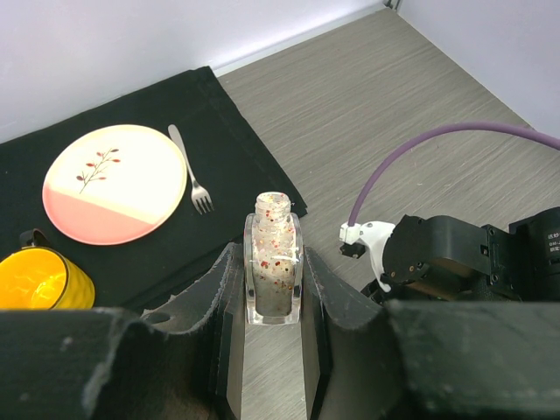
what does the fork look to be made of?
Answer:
silver-coloured metal
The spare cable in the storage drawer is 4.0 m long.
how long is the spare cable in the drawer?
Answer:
The spare cable is 4.0 m long.
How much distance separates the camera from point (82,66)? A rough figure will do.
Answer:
52 cm.
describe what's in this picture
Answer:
A black gripper holds a clear container with speckled contents over a table with a plate, a fork and a yellow mug on a dark mat, and another black robot part with a purple cable is on the right.
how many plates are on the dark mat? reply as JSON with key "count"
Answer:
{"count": 1}
